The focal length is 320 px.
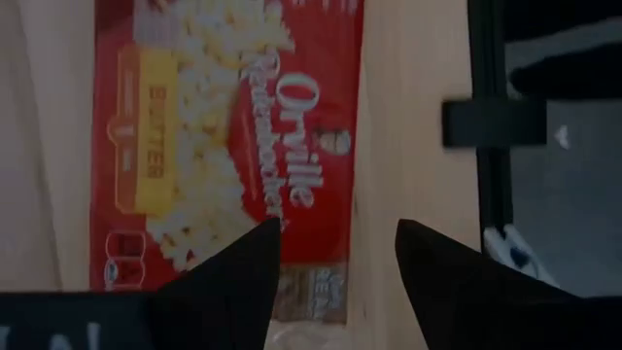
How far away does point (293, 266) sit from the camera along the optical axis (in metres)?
0.12

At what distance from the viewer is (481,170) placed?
0.16 meters

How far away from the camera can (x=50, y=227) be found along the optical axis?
0.12 meters

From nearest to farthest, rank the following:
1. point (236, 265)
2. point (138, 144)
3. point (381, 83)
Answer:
point (236, 265) < point (138, 144) < point (381, 83)

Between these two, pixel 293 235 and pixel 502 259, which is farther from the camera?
pixel 502 259

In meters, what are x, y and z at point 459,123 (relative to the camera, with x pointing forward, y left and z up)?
(0.153, -0.071, 0.027)

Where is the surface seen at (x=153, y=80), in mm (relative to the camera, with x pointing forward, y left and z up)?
(111, 57, 35)

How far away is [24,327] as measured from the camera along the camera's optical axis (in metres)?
0.03

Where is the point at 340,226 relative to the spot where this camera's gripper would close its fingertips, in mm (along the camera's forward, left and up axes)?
(18, -1, 0)

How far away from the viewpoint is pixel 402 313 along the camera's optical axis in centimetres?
15.9

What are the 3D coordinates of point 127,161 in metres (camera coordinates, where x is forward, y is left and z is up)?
(0.110, 0.065, 0.006)

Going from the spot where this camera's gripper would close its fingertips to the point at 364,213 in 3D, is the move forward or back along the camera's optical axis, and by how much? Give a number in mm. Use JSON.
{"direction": "forward", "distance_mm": 42}

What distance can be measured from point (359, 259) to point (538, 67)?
0.14 metres

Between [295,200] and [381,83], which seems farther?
[381,83]

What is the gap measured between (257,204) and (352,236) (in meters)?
0.05

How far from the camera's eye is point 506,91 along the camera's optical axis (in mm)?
161

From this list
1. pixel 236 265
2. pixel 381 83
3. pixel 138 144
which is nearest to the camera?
pixel 236 265

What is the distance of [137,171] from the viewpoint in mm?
111

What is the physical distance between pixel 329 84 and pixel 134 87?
2.80 inches

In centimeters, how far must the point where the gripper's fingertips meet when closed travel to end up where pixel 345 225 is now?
1.9

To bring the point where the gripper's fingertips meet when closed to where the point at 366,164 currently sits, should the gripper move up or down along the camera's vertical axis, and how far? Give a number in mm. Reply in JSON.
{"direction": "up", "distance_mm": 25}

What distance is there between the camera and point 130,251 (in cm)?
11.2

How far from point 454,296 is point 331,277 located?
65 mm

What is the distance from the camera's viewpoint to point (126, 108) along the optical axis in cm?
10.9

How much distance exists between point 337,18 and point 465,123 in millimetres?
79

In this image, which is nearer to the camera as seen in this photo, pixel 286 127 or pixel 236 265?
pixel 236 265

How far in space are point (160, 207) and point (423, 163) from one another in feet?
0.39
